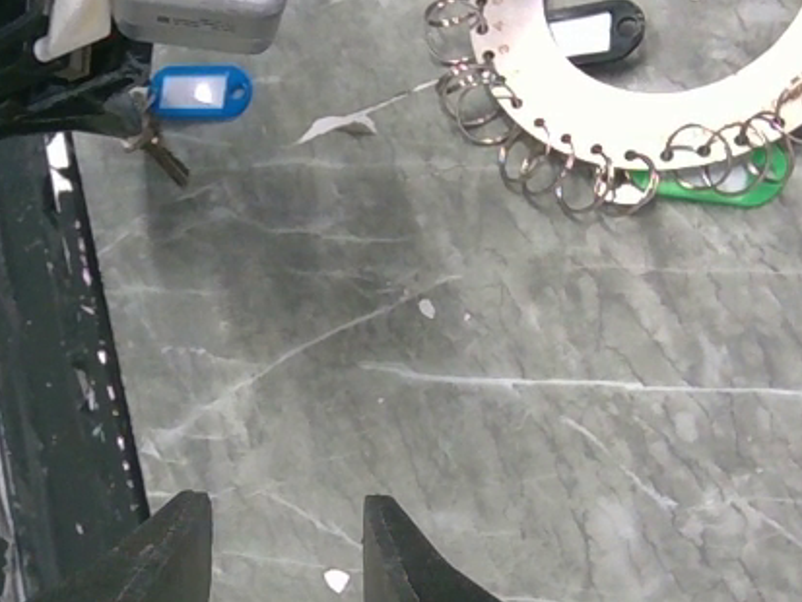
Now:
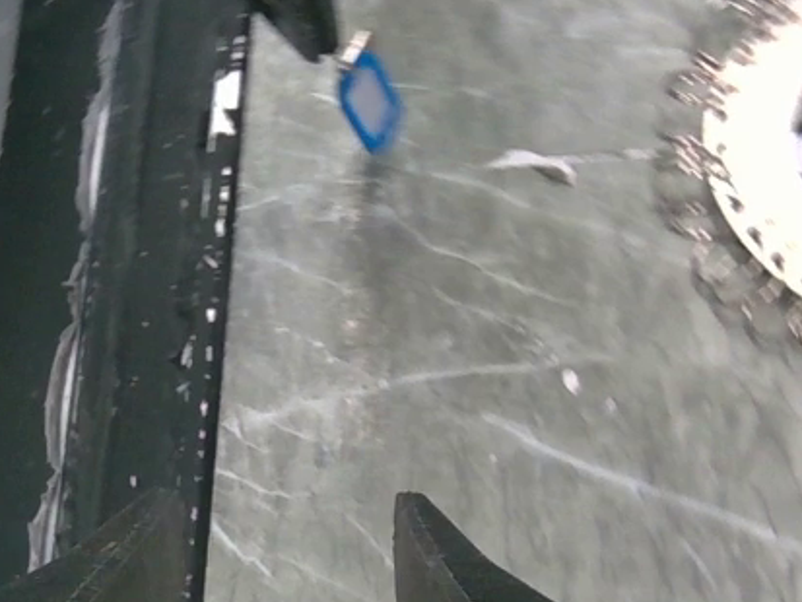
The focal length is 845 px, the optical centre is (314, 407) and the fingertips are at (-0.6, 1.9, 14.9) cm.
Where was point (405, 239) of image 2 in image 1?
[248, 231]
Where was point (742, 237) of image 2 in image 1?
[530, 129]
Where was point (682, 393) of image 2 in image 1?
[525, 285]
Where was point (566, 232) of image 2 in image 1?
[382, 177]
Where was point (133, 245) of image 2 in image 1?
[17, 318]
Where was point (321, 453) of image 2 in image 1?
[232, 447]
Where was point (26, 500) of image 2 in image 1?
out of view
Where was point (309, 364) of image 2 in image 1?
[198, 371]
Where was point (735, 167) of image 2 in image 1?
[505, 70]
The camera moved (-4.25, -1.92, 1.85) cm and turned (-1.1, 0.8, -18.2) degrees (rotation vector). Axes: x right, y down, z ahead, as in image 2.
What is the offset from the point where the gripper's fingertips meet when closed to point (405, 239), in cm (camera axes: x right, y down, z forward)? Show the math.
Match in image 1: (248, 231)
Lens distortion: small
With the camera's turn undone = (248, 231) rotated by (1.1, -0.8, 18.2) degrees = (297, 200)
Parallax in x = 297 - 405 = -108 px
Pixels from centre = 297 - 314 = -17 px
Depth = (focal length · move right - pixels from centre · move ahead) / parallax = (845 · (-4.25) - (-17) · 1.85) / (-108) = (-3591.25 - (-31.45)) / (-108) = -3559.8 / (-108) = 33.0 cm
Right of the camera = (x - centre x) · depth / focal length = (405 - 314) · 33.0 / 845 = 3.6 cm
Down from the camera = (y - centre y) · depth / focal length = (239 - 407) · 33.0 / 845 = -6.6 cm
Offset = (right, down, depth) - fingertips = (3.6, -6.6, 33.0) - (-0.6, 1.9, 14.9) = (4.2, -8.5, 18.1) cm
Would closing now pinch that exact spot? no
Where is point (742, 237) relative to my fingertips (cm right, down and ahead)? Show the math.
Match in image 1: (530, 129)
Lens distortion: small
With the camera's turn undone = (530, 129) rotated by (1.1, -0.8, 18.2) degrees = (597, 192)
Parallax in x = 597 - 742 = -145 px
Pixels from centre = 597 - 314 = 283 px
Depth = (focal length · move right - pixels from centre · move ahead) / parallax = (845 · (-4.25) - 283 · 1.85) / (-145) = (-3591.25 - 523.55) / (-145) = -4114.8 / (-145) = 28.4 cm
Right of the camera ≈ 14.6 cm
Down from the camera ≈ -5.7 cm
Offset = (right, down, depth) - fingertips = (14.6, -5.7, 28.4) - (-0.6, 1.9, 14.9) = (15.2, -7.6, 13.5) cm
Would closing now pinch that exact spot? no
